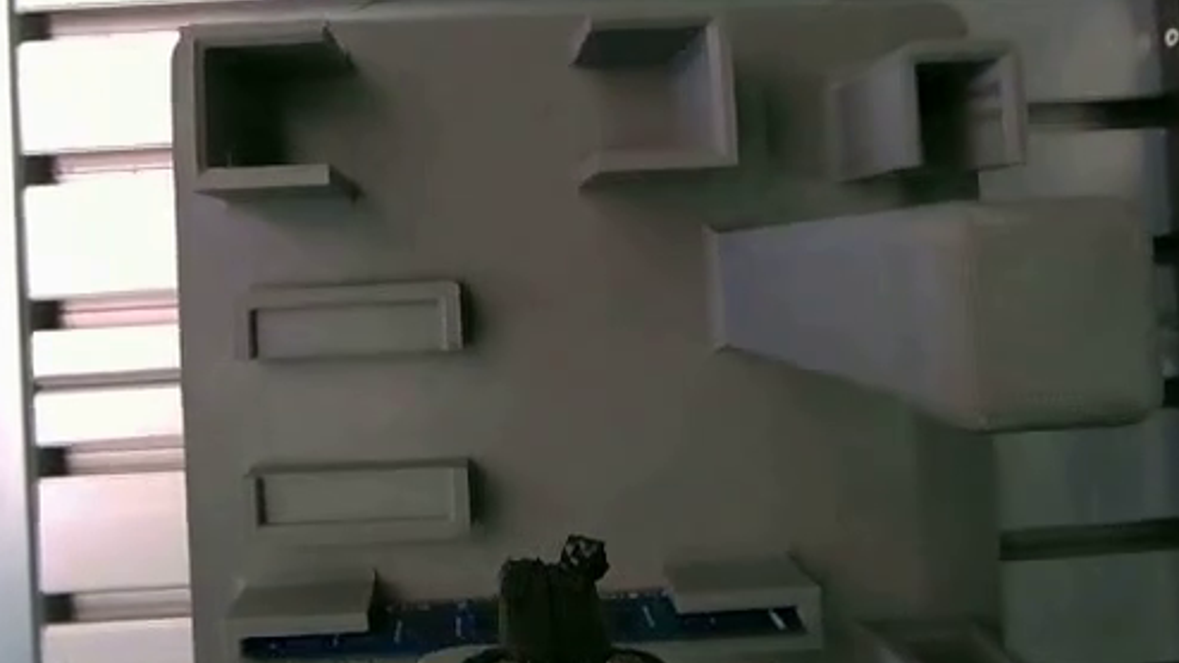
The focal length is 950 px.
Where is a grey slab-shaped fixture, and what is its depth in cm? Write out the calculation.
Position in the image: (1003, 318)
Edges: (928, 207), (940, 419)
Apparent size = √((940 − 928)² + (419 − 207)²) = 212 px
Actual size ≈ 2.7 cm
Depth = focal length × actual size / apparent size = 950 × 2.7 / 212 = 12.1 cm
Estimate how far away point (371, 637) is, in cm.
23.0
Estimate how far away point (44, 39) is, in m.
0.262
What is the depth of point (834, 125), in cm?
25.5
